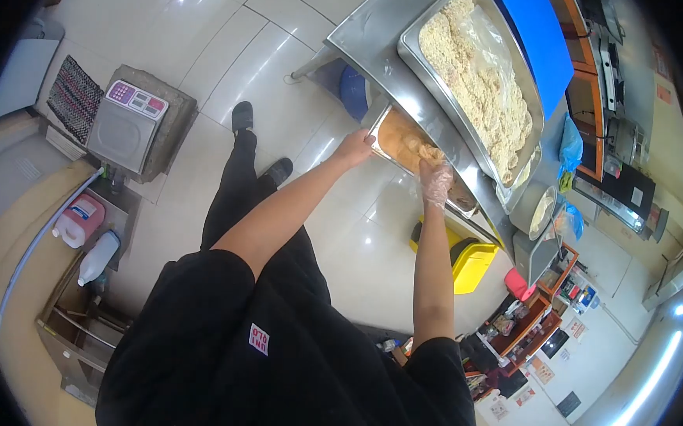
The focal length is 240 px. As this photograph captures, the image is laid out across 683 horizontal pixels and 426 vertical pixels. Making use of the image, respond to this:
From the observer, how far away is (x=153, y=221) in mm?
1187

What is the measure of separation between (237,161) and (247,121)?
341 millimetres

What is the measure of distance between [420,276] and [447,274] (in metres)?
0.06

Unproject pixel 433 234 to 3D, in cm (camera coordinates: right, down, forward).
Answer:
(19.6, 4.6, 48.5)

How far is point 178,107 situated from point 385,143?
0.84 metres

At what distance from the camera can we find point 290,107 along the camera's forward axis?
3.948ft

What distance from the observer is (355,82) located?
828 mm

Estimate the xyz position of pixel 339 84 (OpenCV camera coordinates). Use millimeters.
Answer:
(-11, -608, 1023)

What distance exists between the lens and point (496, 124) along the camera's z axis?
49.6cm

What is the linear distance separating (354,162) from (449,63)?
0.29 meters

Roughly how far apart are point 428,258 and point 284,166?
1.01 meters

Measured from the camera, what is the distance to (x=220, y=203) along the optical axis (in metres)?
0.67

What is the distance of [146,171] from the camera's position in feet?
2.68

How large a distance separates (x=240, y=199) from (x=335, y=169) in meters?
0.47

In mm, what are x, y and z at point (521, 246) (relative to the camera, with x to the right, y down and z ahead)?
(806, 143, 843)

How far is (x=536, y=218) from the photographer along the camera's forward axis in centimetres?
68.7

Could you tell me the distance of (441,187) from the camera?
514mm

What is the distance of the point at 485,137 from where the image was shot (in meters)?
0.51
